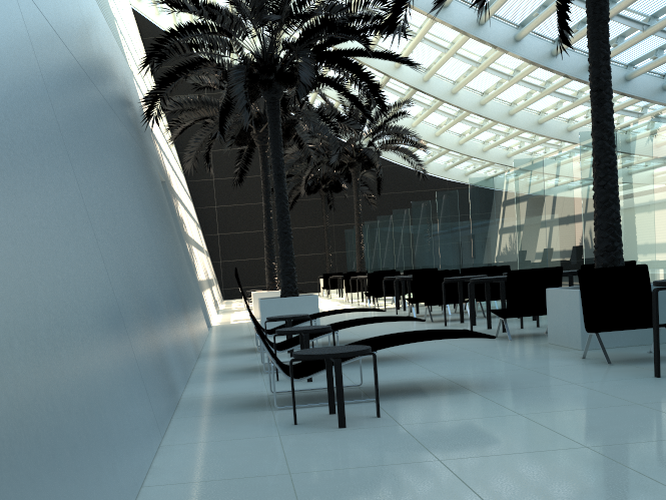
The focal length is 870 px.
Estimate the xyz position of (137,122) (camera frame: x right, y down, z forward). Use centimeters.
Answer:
(-340, -218, 1546)

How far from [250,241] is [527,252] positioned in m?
25.6

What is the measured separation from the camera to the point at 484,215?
18111mm

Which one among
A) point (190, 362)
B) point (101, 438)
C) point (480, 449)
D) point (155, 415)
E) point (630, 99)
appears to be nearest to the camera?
point (101, 438)

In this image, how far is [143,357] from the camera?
6.29 metres

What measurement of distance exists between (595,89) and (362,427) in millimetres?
5815

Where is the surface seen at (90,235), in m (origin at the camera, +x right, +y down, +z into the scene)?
(-1.57, -0.09, 5.65)

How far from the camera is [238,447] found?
5428mm

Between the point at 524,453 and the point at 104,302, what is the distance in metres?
2.65

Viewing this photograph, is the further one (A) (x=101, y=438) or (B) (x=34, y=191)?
(B) (x=34, y=191)

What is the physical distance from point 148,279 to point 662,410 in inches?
193

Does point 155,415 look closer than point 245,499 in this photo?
No

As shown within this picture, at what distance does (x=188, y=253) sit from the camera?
19.3 m

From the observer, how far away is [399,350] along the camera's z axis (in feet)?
35.8

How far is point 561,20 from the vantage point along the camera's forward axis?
1203 centimetres

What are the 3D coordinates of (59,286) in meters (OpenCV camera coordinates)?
(-1.31, 0.17, 4.13)

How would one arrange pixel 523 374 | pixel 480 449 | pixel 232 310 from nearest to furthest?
1. pixel 480 449
2. pixel 523 374
3. pixel 232 310

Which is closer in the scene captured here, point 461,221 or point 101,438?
point 101,438

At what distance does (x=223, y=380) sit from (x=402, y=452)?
440cm

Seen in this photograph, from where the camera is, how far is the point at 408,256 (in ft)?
87.2

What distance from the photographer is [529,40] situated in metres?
22.1

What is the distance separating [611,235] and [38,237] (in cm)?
743

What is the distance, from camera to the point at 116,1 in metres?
24.1
